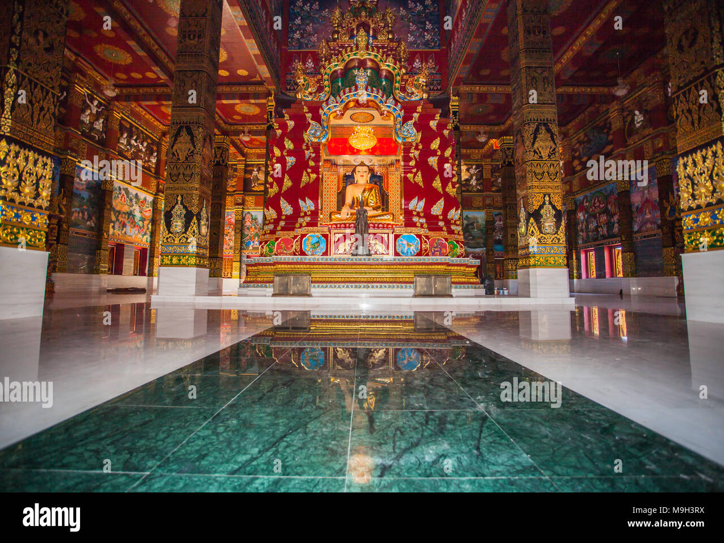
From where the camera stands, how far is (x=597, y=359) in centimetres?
232

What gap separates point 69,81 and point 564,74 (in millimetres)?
19860

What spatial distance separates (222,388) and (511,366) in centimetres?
177

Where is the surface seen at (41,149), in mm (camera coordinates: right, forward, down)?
(-5307, 5411, -2026)

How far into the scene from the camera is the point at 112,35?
11.9m

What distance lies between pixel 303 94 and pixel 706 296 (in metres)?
13.2

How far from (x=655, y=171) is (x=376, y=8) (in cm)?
1336

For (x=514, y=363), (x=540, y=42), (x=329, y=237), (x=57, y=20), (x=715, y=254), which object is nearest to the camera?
(x=514, y=363)

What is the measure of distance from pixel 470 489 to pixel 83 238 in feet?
58.5

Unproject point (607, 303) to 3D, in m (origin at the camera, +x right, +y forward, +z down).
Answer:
(6.84, 9.03, 0.89)

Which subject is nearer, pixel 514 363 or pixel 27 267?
pixel 514 363

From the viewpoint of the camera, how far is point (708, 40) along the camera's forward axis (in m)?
5.03

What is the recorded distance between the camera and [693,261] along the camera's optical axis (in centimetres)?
505

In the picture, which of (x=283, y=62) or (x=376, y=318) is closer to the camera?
(x=376, y=318)

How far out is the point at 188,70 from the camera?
8.78 m

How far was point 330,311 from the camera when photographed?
6311mm

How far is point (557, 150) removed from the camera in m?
8.20

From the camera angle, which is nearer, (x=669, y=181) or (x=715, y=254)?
(x=715, y=254)

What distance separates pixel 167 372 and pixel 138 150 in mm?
19060

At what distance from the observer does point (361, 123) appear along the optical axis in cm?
1301

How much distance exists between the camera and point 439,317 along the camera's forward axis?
5230 mm

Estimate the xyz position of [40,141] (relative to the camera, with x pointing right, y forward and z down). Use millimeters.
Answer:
(-5304, 5380, -2136)

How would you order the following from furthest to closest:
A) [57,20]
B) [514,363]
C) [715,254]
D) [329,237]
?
1. [329,237]
2. [57,20]
3. [715,254]
4. [514,363]
